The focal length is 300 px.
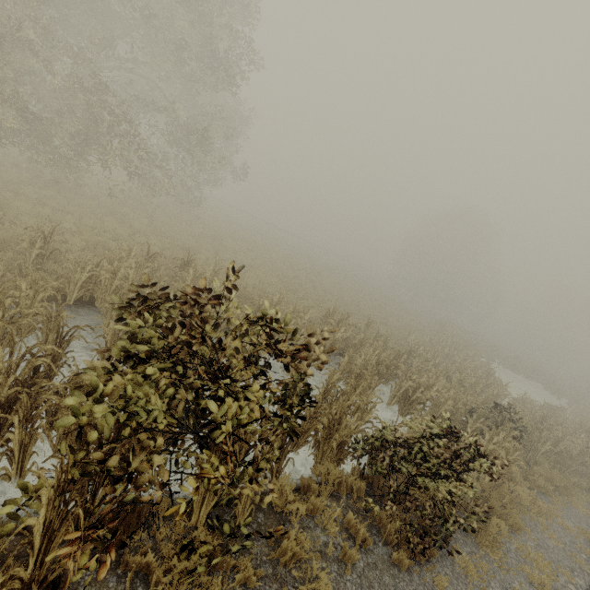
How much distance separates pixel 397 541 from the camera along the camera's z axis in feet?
19.1

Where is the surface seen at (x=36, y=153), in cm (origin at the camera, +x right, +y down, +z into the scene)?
(-1242, -679, 1416)

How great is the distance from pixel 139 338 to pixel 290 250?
3462 centimetres

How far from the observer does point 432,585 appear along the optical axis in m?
5.36

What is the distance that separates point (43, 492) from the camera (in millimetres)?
2588

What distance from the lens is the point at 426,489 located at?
17.8 ft

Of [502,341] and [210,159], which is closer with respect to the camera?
[210,159]

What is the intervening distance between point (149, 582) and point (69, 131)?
1914 cm

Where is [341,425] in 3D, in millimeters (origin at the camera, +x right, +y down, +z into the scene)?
(1052, 2948, 6668)

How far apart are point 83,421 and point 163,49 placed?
19.0m

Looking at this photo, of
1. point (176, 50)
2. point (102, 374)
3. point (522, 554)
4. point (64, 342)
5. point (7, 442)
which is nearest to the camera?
point (102, 374)

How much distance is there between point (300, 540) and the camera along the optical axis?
4.90m

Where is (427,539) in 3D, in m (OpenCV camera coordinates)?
(2.40, 4.45, 5.36)

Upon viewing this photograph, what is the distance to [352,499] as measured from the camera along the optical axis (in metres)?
6.35

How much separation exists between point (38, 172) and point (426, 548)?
2256cm

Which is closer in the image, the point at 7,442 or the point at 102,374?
the point at 102,374

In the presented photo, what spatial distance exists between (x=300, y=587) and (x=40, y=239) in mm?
9639

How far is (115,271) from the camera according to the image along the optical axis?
8.05m

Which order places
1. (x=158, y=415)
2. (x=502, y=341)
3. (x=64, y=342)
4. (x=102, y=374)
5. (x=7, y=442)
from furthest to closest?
1. (x=502, y=341)
2. (x=64, y=342)
3. (x=7, y=442)
4. (x=158, y=415)
5. (x=102, y=374)

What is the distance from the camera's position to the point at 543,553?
759 cm

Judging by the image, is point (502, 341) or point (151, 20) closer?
point (151, 20)
